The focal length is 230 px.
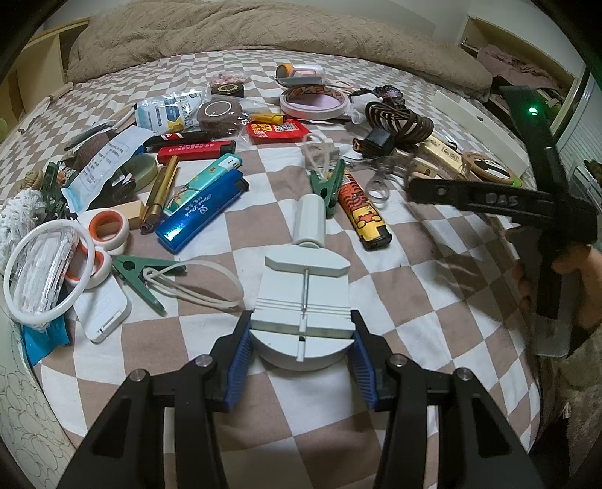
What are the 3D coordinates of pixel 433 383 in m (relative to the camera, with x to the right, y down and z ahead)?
(0.049, 0.046, 0.065)

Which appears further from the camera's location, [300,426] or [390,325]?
[390,325]

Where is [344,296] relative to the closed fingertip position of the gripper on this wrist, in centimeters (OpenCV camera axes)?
(2.3, -1.6, -1.9)

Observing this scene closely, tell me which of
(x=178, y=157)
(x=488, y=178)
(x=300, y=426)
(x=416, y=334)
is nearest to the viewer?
(x=300, y=426)

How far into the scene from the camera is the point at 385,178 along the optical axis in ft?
0.671

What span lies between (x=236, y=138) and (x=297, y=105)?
10.7 cm

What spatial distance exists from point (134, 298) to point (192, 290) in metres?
0.040

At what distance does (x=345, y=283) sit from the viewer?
118mm

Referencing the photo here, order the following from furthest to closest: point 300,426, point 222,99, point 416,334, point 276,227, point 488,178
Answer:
point 488,178, point 222,99, point 276,227, point 416,334, point 300,426

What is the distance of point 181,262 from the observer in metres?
0.125

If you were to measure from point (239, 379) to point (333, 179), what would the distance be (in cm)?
15.3

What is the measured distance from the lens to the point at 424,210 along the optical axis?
19.0cm

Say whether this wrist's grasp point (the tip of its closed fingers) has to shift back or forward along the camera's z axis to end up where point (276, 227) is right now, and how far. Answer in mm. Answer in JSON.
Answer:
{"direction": "forward", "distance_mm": 25}

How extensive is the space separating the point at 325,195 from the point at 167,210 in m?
0.119

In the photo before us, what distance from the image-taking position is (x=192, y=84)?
0.288 m

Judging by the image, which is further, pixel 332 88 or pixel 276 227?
pixel 332 88

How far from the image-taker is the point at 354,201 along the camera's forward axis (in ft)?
0.555

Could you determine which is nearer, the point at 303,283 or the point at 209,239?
the point at 303,283

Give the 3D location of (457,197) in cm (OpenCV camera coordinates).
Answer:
(9.7, -3.7, 11.3)

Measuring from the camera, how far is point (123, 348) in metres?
0.095

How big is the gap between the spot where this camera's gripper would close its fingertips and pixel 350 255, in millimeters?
54

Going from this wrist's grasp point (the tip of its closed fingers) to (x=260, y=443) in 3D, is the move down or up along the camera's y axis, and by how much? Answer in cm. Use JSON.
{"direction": "down", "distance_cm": 5.4}

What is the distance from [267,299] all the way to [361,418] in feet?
0.262

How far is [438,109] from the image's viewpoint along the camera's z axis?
1.452ft

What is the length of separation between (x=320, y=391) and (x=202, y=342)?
6.6 centimetres

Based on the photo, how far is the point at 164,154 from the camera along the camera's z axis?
0.179 meters

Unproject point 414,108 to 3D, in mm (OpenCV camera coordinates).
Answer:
(257, -333, 386)
